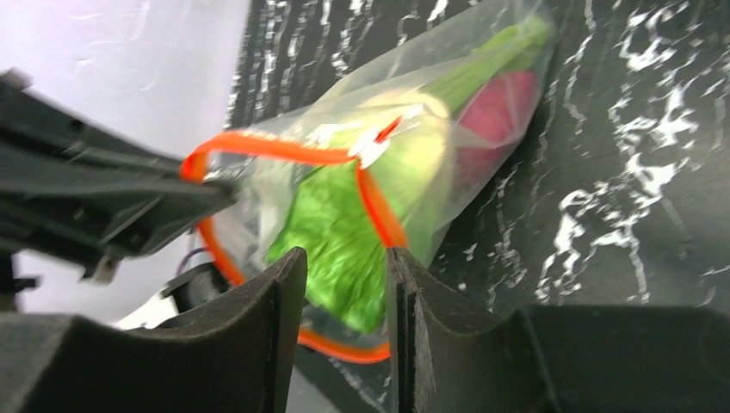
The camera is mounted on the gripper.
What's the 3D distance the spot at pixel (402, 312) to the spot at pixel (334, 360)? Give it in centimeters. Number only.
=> 40.2
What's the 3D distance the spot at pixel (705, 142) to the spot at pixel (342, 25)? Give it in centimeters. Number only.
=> 38.4
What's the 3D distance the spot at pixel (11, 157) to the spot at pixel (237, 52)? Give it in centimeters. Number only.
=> 53.6
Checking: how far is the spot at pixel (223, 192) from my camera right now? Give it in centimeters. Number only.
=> 18.6
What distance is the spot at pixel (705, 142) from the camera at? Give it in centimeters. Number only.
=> 23.8
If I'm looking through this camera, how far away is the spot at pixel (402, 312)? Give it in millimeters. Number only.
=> 103
